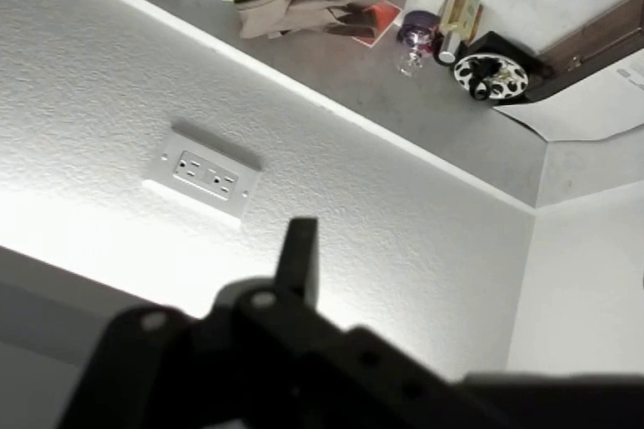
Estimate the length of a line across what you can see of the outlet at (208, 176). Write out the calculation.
Real size ≈ 6.8 cm
Opposite edges: (178, 162), (234, 188)
Apparent size = √((234 - 178)² + (188 - 162)²) = 62 px
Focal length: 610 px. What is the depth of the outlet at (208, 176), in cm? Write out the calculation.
Distance from the camera = focal length × real size / apparent size = 610 × 6.8 / 62 = 66.9 cm
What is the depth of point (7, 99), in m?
0.61
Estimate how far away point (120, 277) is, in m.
0.63
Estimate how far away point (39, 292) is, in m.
0.32
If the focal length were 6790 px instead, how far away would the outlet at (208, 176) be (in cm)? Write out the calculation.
Distance from the camera = focal length × real size / apparent size = 6790 × 6.8 / 62 = 744.7 cm
